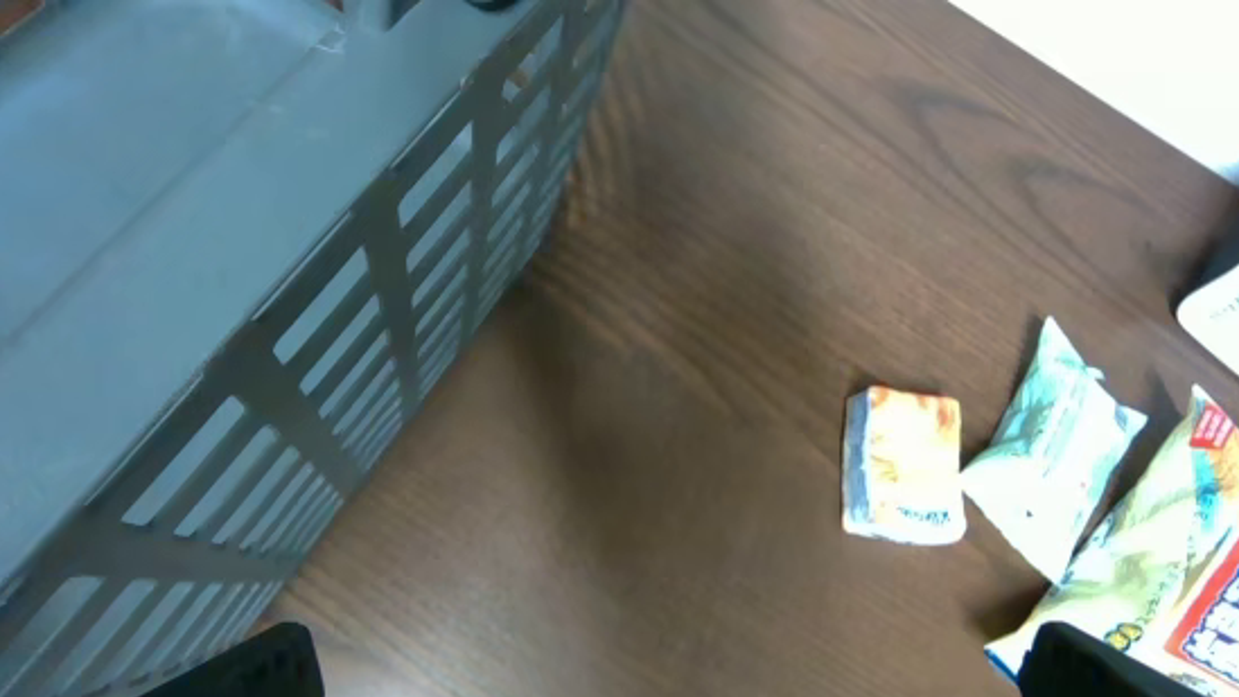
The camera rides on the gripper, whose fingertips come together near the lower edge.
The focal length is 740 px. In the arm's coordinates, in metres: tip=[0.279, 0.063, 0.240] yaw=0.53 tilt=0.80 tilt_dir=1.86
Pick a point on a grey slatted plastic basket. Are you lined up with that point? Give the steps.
Grey slatted plastic basket: at (204, 339)
Going straight down, the gripper lands at: (527, 652)
Error right in the picture ≈ -0.055 m
Error up in the picture ≈ 0.033 m
Picture right, in the arm's axes = (cos(yaw), sin(yaw)) = (cos(0.53), sin(0.53)) = (0.863, 0.506)
Picture up, in the arm's axes = (-sin(yaw), cos(yaw)) = (-0.506, 0.863)
Move = error right × picture right + error up × picture up = -0.055 × (0.863, 0.506) + 0.033 × (-0.506, 0.863) = (-0.064, 0.001) m
New position = tip + move = (0.279, 0.063) + (-0.064, 0.001) = (0.215, 0.064) m
Length of the move = √((-0.064)² + 0.001²) = 0.064 m
Lined up (within 0.02 m)? 0.064 ≥ 0.02, so no
